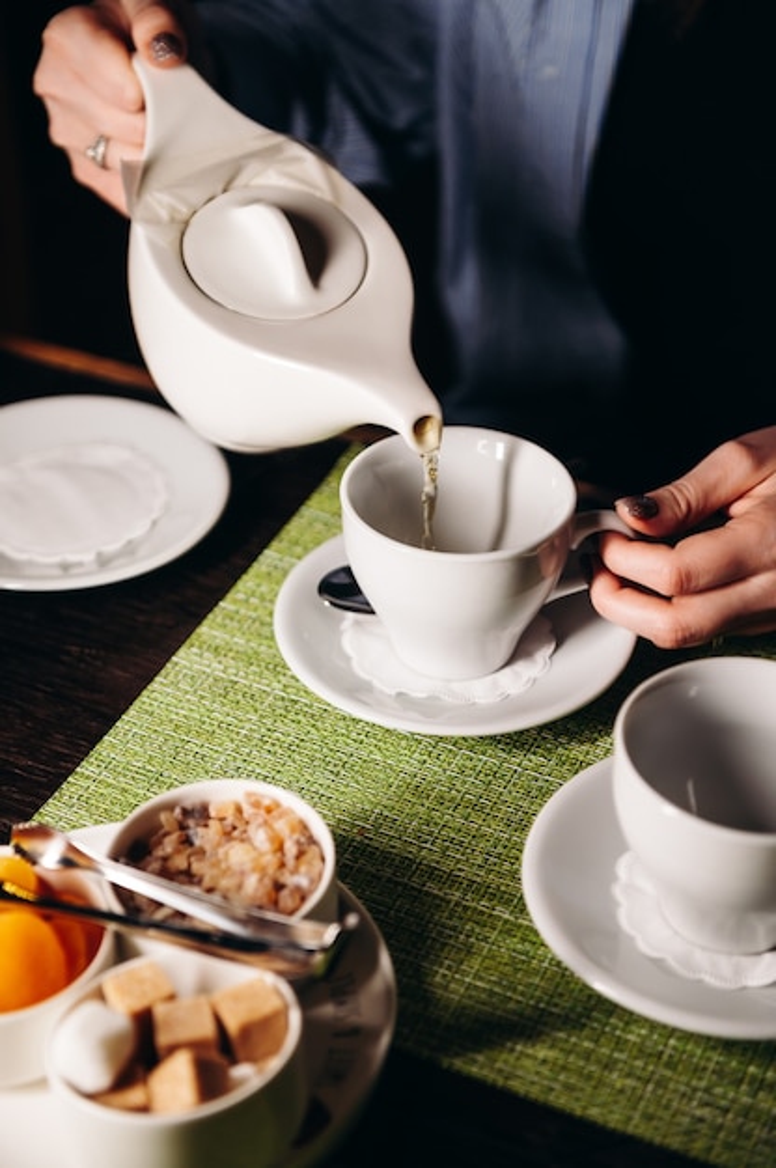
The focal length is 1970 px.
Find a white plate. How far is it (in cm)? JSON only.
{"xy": [439, 715], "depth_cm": 79.2}
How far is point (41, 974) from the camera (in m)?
0.652
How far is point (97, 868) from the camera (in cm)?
66.5
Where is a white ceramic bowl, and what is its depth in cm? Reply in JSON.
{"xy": [237, 792], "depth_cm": 69.9}
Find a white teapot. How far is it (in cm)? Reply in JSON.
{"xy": [265, 282], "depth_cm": 80.2}
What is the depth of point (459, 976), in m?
0.700
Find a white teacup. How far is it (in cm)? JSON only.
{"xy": [471, 545], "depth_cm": 87.1}
